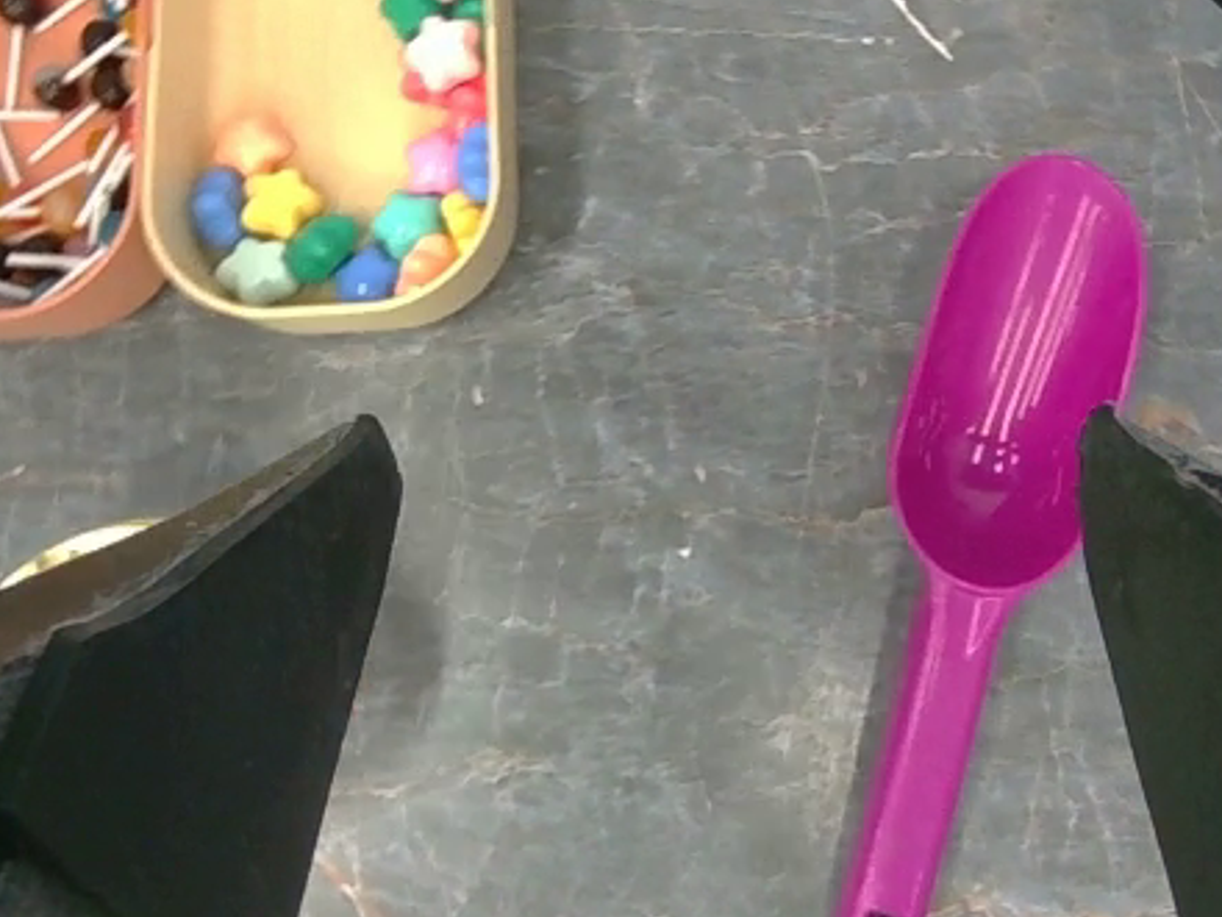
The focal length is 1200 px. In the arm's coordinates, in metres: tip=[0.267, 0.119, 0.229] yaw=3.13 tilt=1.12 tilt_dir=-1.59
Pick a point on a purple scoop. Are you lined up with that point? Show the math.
Purple scoop: at (1026, 348)
Spot straight below the gripper: (735, 531)
Error right in the image ≈ 0.082 m
Error up in the image ≈ 0.049 m
Image right, in the arm's axes = (cos(yaw), sin(yaw)) = (cos(3.13), sin(3.13)) = (-1.000, 0.012)
Image up, in the arm's axes = (-sin(yaw), cos(yaw)) = (-0.012, -1.000)
Move = error right × image right + error up × image up = 0.082 × (-1.000, 0.012) + 0.049 × (-0.012, -1.000) = (-0.083, -0.048) m
Target = tip + move = (0.267, 0.119) + (-0.083, -0.048) = (0.184, 0.071) m
Distance to move = √((-0.083)² + (-0.048)²) = 0.096 m
Lined up (within 0.02 m)? 0.096 ≥ 0.02, so no
